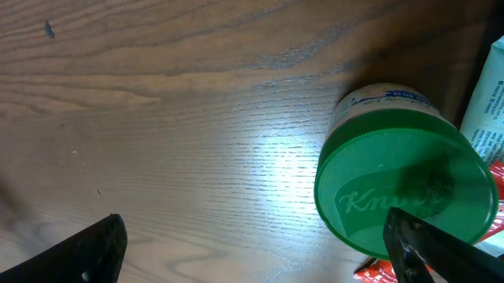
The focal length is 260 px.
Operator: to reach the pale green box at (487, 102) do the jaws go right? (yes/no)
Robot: Yes
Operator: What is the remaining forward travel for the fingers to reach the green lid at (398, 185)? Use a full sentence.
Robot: The green lid at (398, 185) lies ahead of the gripper tips, along the gripper axis, by 1.5 cm.
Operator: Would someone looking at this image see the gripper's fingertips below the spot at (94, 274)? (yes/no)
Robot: No.
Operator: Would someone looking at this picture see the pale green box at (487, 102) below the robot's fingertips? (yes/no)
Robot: No.
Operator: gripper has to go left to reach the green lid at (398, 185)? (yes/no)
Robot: No
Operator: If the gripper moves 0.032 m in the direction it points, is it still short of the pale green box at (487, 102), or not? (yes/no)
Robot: Yes
